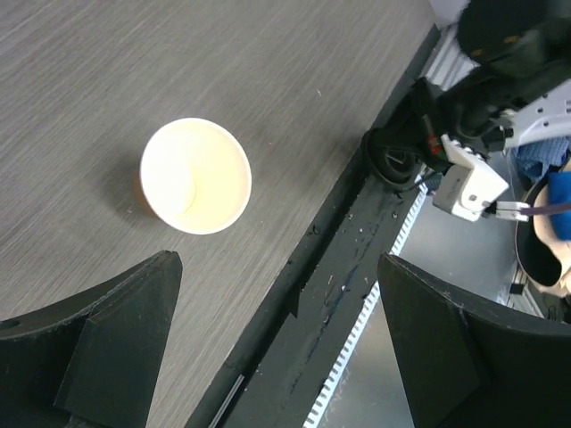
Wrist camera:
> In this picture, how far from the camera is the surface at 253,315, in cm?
40.5
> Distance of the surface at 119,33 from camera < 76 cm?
Yes
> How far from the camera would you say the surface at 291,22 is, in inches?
17.4
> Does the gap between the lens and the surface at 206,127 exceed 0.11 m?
Yes
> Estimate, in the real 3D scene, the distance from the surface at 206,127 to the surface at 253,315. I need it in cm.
22.8
